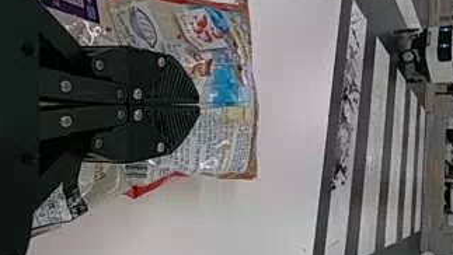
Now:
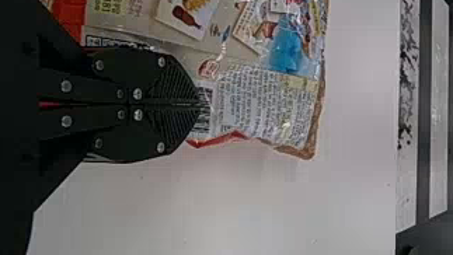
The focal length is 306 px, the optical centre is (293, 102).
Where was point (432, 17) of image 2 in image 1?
[374, 64]
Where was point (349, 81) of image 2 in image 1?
[269, 141]
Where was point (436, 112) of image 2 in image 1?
[371, 154]
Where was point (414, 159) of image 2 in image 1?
[347, 199]
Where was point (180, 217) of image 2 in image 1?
out of view
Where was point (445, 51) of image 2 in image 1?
[383, 97]
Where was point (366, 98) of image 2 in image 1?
[287, 158]
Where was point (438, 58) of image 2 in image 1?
[376, 103]
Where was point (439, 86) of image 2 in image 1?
[376, 129]
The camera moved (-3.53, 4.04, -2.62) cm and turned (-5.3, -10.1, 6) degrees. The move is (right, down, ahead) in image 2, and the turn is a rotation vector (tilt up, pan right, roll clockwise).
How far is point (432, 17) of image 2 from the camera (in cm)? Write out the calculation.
Same point in image 1: (374, 64)
Lens distortion: small
Without the rotation = (374, 64) rotated by (5.3, 10.1, -6) degrees = (431, 19)
Disparity in y = 19 - 17 = 2 px, too small to triangulate
Estimated depth ≈ 296.4 cm
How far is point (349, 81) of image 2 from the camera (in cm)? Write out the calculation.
Same point in image 1: (269, 141)
Lens distortion: small
Without the rotation = (269, 141) rotated by (5.3, 10.1, -6) degrees = (326, 112)
Disparity in y = 112 - 81 = 31 px
Pixels from centre = 112 - 102 = 10 px
Depth = (focal length * move down - pixels from centre * move ahead) / disparity = (306 * 4.04 - 10 * (-2.62)) / 31 = (1236.24 - (-26.2)) / 31 = 1262.44 / 31 = 40.7 cm
